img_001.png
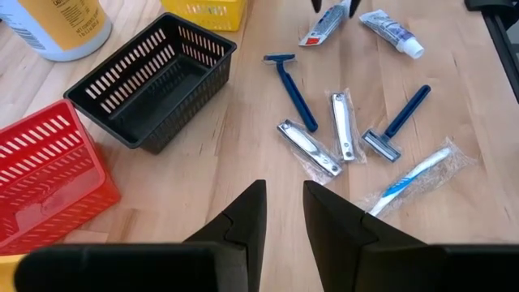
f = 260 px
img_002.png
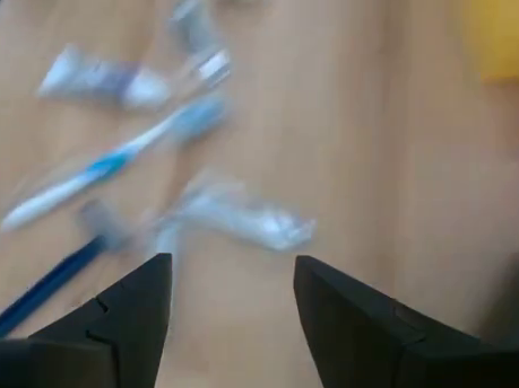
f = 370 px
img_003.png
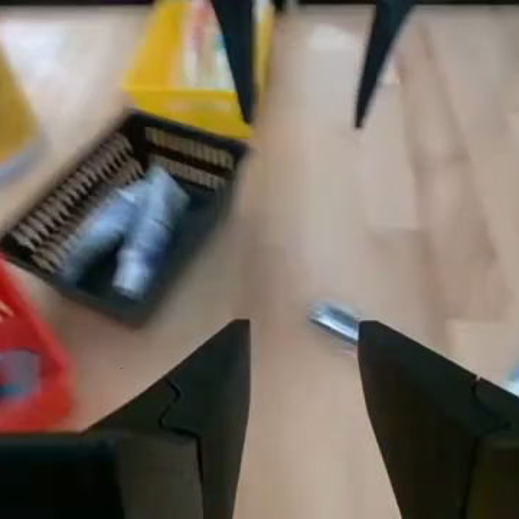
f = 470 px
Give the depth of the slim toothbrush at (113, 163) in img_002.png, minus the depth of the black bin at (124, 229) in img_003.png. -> -9.3 cm
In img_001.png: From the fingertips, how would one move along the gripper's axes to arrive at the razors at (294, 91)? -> right by 2.7 cm, up by 1.3 cm and forward by 21.8 cm
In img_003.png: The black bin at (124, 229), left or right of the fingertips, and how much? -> left by 11.1 cm
